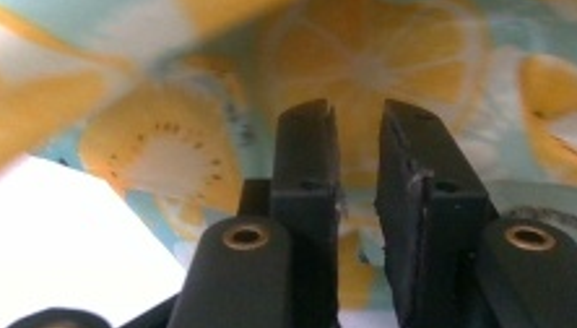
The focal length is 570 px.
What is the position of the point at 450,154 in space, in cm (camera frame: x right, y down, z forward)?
(2.5, -0.1, 8.8)

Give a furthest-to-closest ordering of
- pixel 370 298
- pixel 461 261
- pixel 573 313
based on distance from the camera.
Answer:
pixel 370 298
pixel 461 261
pixel 573 313

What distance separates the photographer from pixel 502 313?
6.7 cm

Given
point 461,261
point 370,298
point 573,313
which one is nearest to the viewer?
point 573,313

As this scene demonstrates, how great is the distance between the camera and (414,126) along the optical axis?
3.93 inches

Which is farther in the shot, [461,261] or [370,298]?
[370,298]

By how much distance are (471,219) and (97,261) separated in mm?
148

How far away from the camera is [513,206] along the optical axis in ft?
0.513

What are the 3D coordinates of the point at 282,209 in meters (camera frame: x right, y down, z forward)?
(-0.001, 0.006, 0.080)

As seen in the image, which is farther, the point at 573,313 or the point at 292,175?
the point at 292,175

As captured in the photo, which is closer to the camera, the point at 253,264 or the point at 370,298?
the point at 253,264

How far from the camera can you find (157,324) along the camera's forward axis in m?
0.071

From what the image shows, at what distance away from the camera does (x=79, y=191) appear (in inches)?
8.16

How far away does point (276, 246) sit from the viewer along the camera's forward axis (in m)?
0.073

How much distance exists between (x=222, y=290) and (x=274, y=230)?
0.013m

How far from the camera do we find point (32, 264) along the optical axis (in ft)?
0.644

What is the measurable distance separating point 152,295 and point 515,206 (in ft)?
0.377

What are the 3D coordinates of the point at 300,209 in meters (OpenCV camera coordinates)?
(0.002, 0.006, 0.080)

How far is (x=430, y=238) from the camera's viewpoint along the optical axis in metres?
0.079

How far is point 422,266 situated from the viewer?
3.21 inches

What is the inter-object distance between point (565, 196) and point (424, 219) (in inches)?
3.83
